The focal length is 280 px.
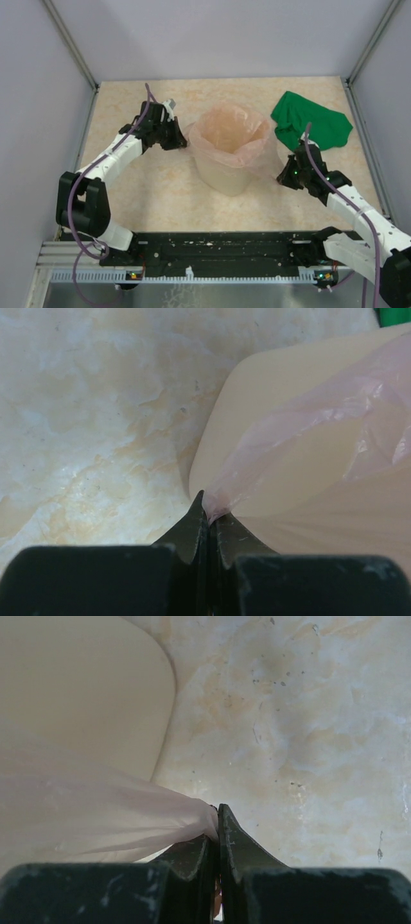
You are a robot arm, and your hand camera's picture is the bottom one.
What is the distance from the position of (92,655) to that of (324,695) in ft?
0.603

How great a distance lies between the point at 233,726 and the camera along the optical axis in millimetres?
220

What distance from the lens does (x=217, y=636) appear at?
8.19 inches

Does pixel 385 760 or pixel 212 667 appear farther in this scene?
pixel 212 667

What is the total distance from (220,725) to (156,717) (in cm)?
5.9

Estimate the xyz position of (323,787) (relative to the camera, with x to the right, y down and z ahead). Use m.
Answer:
(0.087, 0.013, 0.199)

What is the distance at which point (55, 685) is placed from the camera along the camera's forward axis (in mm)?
225

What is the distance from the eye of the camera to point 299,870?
0.033m

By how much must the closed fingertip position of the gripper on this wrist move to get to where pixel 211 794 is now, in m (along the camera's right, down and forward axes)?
(-0.002, 0.000, 0.097)

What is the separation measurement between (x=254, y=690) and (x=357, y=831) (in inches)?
5.06

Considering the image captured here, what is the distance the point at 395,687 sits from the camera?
16.3 centimetres

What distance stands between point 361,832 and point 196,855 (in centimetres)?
16.3

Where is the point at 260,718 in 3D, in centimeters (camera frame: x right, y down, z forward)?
(4.2, -3.9, 20.8)

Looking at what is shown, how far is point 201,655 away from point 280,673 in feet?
0.212

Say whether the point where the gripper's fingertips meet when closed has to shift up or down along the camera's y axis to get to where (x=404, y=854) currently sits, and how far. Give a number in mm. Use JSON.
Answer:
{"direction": "down", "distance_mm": 38}

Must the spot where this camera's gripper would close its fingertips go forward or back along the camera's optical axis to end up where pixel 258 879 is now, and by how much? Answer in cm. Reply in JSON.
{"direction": "back", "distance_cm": 11.7}

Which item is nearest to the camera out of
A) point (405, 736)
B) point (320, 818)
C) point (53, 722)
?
point (405, 736)

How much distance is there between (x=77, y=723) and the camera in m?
0.233

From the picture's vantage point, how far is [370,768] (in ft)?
0.593

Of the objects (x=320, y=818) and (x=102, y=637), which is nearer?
(x=320, y=818)

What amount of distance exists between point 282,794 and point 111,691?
164mm

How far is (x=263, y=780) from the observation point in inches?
8.66

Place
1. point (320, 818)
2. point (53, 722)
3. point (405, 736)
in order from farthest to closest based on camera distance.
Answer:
point (53, 722) → point (320, 818) → point (405, 736)

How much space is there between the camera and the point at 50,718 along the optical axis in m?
0.224

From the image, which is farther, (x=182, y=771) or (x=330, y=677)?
(x=182, y=771)

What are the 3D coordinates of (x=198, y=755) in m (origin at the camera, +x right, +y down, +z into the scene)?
(-0.005, -0.012, 0.241)

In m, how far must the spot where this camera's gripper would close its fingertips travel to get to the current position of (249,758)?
0.083
